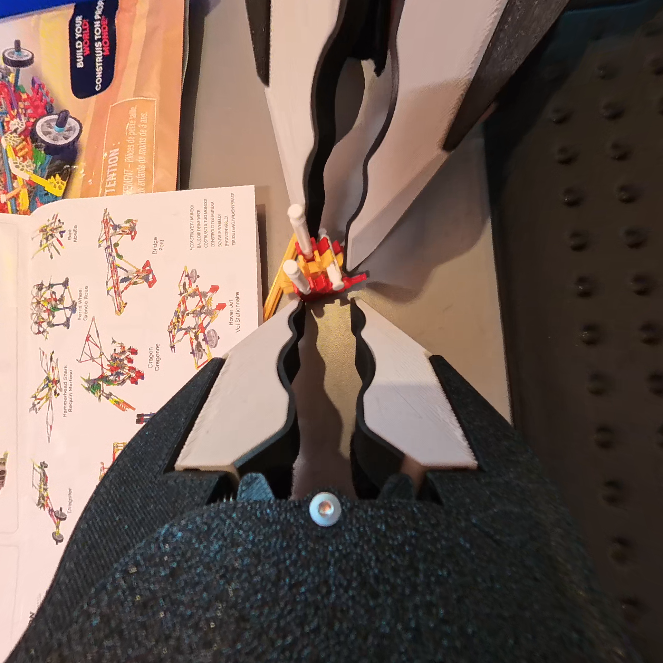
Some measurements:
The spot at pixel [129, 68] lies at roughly 0.168 meters from the camera.
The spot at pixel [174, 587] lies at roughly 0.042 meters from the camera.
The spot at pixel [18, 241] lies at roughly 0.161 meters from the camera.
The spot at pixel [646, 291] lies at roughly 0.122 meters from the camera.
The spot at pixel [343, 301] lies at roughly 0.155 meters from the camera.
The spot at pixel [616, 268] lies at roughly 0.124 meters from the camera.
